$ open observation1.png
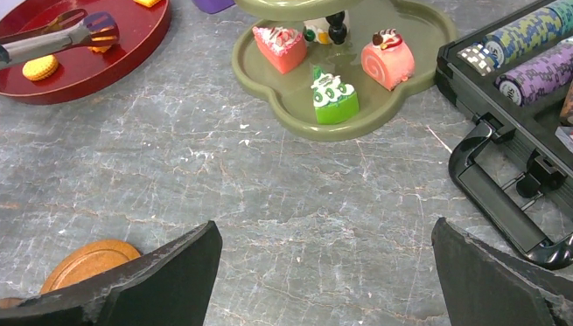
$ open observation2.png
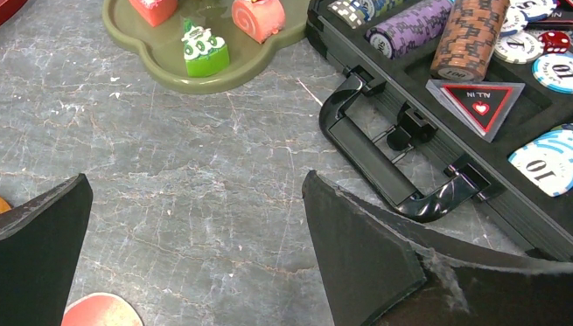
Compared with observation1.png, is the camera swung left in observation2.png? No.
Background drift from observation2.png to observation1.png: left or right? Right.
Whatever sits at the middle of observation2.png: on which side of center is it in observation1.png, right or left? Right.
